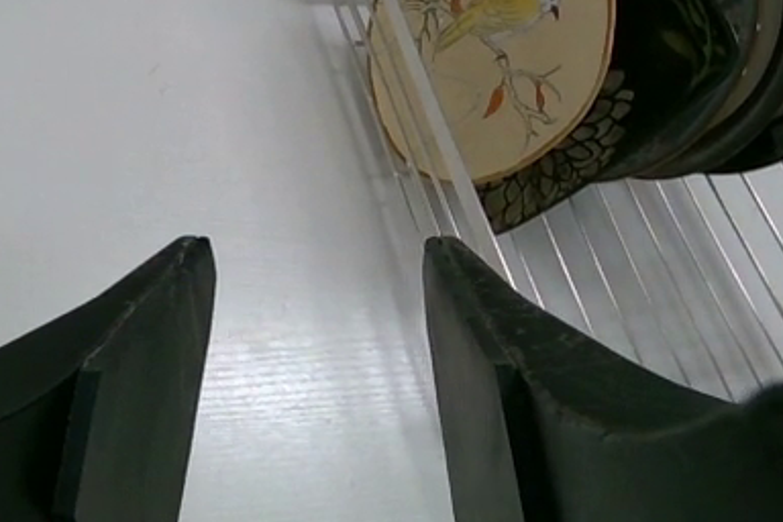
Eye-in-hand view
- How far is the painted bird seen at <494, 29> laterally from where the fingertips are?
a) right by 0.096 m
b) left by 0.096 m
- a)
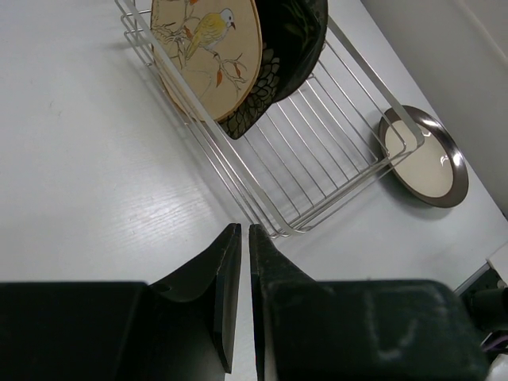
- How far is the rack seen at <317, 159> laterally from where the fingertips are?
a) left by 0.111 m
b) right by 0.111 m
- b)
